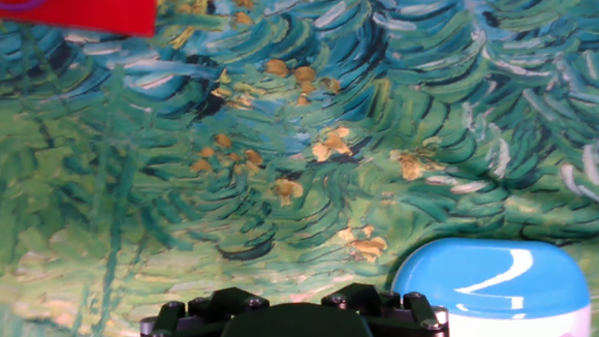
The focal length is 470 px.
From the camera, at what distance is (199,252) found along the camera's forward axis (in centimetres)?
33.5

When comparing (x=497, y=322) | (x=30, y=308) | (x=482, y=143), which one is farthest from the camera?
(x=482, y=143)

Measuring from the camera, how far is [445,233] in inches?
14.12

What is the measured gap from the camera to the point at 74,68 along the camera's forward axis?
323 millimetres

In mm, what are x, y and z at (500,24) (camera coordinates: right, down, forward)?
(157, -113, 368)

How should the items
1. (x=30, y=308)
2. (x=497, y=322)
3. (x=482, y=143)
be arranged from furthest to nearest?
(x=482, y=143) → (x=497, y=322) → (x=30, y=308)

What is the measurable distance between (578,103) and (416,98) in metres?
0.137

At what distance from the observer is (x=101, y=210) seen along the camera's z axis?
1.066ft

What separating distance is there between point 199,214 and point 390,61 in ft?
0.598

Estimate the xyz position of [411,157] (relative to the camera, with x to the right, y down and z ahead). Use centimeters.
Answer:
(8.5, -0.8, 35.4)

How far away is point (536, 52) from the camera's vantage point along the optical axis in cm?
37.2

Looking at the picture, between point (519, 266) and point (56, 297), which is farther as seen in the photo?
point (519, 266)

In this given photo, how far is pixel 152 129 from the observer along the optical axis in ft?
1.083

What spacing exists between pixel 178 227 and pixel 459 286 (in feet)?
0.680

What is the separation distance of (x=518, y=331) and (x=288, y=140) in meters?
0.217

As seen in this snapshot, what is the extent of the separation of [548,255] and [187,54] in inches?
12.10

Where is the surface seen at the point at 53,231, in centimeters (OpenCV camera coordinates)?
(-16.8, 4.3, 31.9)

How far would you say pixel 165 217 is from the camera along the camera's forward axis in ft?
1.087

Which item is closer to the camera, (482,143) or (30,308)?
(30,308)

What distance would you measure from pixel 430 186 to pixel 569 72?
15.0cm

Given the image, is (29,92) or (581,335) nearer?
(29,92)

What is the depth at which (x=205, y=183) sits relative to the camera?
33.3cm

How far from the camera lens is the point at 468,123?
364 millimetres
